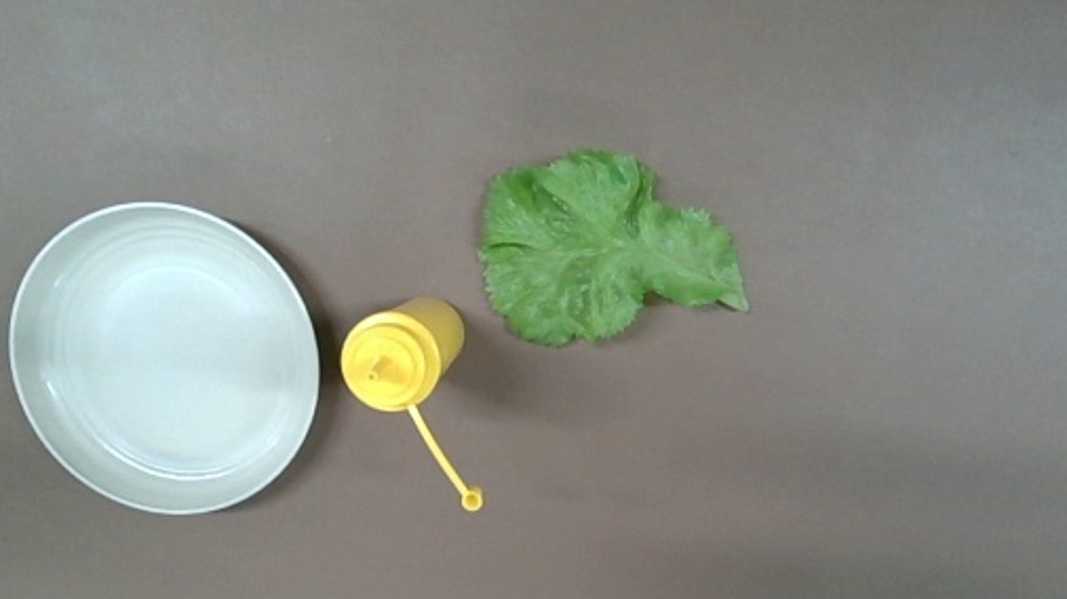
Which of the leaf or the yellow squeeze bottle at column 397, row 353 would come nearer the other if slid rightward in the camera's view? the yellow squeeze bottle
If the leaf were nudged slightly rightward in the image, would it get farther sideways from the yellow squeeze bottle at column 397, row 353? yes
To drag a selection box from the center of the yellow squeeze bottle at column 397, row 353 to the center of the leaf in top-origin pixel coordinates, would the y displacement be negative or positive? negative
